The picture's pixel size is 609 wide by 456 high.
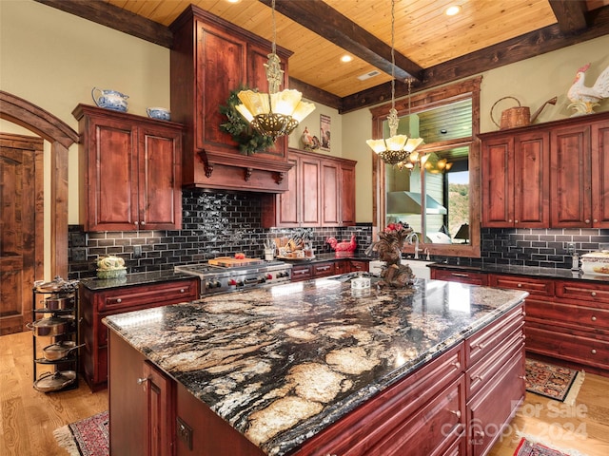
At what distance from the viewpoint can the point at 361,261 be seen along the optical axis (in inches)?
203

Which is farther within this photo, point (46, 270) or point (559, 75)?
point (46, 270)

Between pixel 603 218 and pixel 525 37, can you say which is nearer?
pixel 603 218

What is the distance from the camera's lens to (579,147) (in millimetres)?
3504

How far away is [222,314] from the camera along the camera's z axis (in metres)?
1.84

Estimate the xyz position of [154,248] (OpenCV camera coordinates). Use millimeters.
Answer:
(-1648, 225, 3818)

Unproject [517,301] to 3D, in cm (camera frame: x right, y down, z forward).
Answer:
(134, 47, 220)

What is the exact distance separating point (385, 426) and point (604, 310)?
3.19m

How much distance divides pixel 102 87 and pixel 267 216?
2.35 meters

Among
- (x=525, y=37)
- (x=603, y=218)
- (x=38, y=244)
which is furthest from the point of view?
(x=38, y=244)

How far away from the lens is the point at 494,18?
3672 mm

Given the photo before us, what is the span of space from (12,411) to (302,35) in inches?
176

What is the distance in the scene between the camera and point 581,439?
7.55 ft

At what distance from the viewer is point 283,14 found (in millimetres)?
3359

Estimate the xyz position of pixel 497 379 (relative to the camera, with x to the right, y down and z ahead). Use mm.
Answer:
(1143, 900, 2061)

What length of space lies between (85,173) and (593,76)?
5.26 meters

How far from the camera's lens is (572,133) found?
353 centimetres

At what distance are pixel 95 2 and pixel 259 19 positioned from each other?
1.60 meters

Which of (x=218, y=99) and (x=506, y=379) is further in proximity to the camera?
(x=218, y=99)

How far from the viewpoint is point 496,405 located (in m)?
2.05

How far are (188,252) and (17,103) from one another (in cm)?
209

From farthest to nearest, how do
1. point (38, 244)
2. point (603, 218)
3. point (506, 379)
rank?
point (38, 244), point (603, 218), point (506, 379)

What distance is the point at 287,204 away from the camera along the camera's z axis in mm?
4879
